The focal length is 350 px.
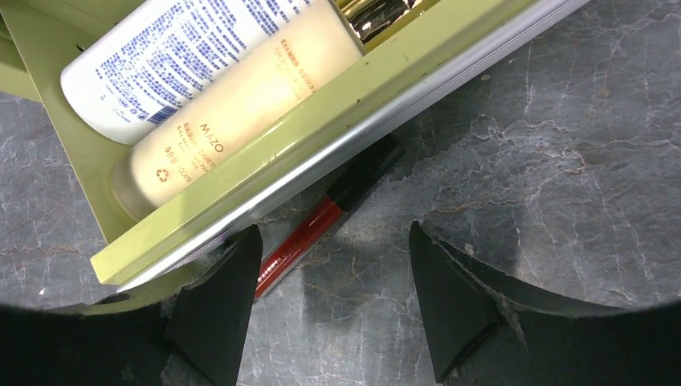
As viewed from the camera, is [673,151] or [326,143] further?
[673,151]

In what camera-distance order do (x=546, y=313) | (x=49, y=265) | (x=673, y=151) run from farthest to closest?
(x=49, y=265) → (x=673, y=151) → (x=546, y=313)

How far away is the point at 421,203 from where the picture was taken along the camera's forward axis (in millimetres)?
155

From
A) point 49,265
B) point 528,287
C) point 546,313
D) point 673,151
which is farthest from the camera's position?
point 49,265

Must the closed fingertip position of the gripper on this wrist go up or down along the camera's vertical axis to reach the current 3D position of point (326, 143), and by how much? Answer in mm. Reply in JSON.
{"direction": "up", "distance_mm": 31}

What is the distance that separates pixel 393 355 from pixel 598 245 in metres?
0.093

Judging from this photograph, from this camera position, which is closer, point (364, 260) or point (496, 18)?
point (496, 18)

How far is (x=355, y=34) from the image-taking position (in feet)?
0.384

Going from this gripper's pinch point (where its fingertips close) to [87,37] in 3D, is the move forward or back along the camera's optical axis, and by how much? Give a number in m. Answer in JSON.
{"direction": "forward", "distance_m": 0.023}

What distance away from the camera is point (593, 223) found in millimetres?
133

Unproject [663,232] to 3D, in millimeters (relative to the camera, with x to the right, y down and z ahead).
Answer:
(119, 14, 126)

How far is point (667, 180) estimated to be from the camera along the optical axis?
0.416 feet

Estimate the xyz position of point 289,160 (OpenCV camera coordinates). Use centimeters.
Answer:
(-1.4, -1.0, 9.9)

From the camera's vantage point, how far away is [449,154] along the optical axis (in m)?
0.153

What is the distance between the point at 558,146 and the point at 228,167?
0.127m

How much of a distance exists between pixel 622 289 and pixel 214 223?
0.491 feet

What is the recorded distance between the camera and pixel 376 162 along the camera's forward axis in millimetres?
152

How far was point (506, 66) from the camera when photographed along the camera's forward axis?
148 millimetres

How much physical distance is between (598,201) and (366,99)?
106 millimetres

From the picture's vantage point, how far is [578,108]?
0.138 metres

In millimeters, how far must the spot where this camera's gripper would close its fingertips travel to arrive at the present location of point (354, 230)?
17

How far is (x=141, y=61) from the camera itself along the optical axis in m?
0.136

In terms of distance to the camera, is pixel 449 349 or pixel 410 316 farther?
pixel 410 316

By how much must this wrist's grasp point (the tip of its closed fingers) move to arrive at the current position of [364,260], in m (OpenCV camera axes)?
(0.013, 0.014, 0.011)

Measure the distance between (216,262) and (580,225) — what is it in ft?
0.441

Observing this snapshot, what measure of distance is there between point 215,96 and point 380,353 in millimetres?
128

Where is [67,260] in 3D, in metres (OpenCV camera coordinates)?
(-0.176, 0.043, 0.223)
